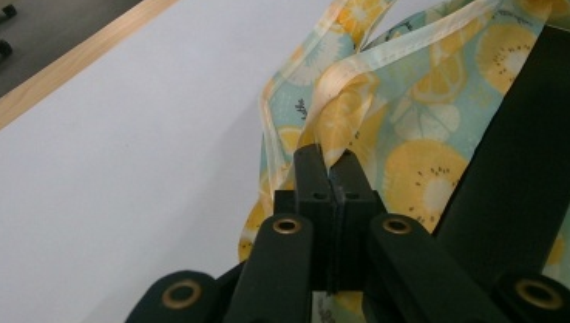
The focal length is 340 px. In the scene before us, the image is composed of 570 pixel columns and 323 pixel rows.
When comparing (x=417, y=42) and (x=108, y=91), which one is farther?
(x=108, y=91)

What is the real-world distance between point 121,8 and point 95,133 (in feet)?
4.919

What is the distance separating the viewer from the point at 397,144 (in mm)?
145

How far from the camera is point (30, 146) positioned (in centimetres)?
27.1

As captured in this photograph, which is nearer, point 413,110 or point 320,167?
point 320,167

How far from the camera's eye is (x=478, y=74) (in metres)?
0.167

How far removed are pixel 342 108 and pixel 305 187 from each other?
36mm

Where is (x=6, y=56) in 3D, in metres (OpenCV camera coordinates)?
(-1.162, -0.439, 1.389)

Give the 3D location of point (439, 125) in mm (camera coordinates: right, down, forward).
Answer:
(71, -16, 152)

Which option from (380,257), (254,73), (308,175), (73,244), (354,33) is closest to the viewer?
(380,257)

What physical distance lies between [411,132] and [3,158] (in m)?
0.305

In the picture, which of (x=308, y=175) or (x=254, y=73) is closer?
(x=308, y=175)

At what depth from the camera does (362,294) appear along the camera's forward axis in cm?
8.4

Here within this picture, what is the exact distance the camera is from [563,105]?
168 mm

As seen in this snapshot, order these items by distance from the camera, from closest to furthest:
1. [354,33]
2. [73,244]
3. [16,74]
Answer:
[354,33], [73,244], [16,74]

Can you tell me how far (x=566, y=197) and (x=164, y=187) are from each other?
0.724ft

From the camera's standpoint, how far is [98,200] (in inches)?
9.14

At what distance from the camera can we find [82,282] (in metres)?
0.202

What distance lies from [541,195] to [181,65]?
275 mm

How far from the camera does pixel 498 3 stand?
172 millimetres

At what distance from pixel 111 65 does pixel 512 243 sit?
334mm

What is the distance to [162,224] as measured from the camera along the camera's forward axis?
215mm

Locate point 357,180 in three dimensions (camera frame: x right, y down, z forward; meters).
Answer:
(0.019, 0.005, 0.090)
